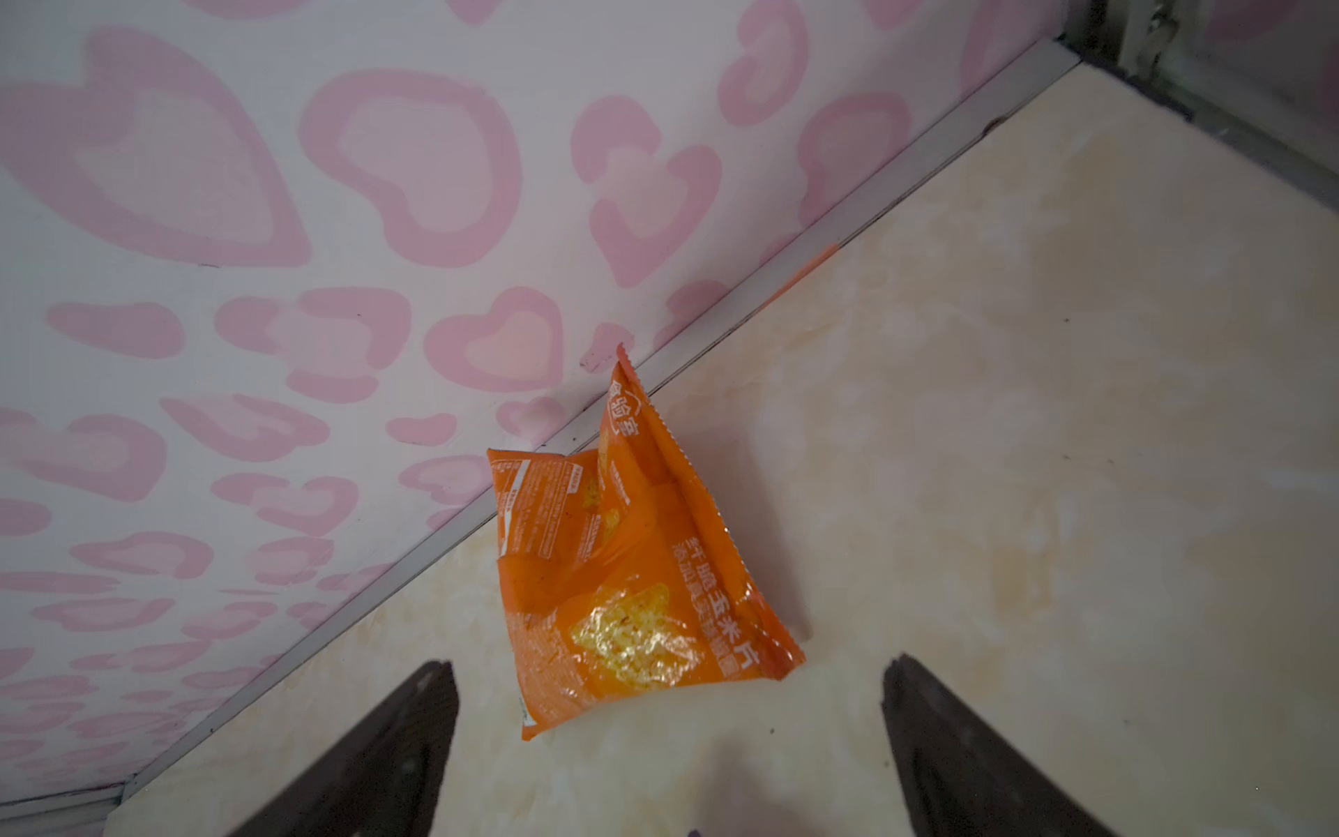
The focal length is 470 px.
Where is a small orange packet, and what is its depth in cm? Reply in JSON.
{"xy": [634, 605], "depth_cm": 17.0}
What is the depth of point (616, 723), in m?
0.213
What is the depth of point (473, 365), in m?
0.254
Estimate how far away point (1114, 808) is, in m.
0.123
